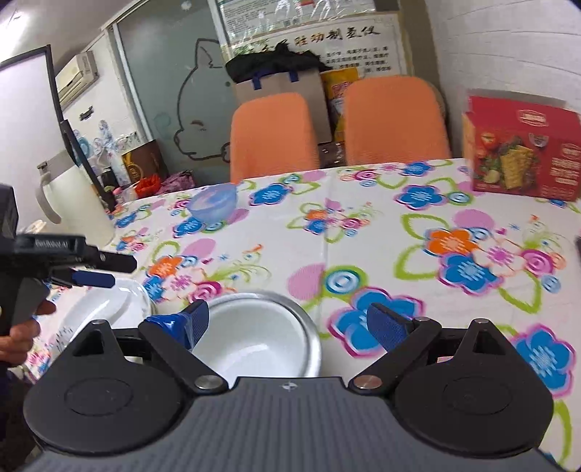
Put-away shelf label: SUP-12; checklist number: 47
From the spot at pixel (379, 156), how far is the point at (308, 326)?
82.4 centimeters.
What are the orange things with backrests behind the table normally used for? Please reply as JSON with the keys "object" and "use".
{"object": "chair", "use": "sitting on"}
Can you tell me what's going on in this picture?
A black gripper is held over a flower-patterned table with white dishes, a blue cup and a red box on it, with orange chairs behind and a whiteboard in the background.
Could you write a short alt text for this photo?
A black gripper reaches over a table with a colourful floral cover and white dishes on it.
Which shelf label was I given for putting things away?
The put-away shelf label is SUP-12.
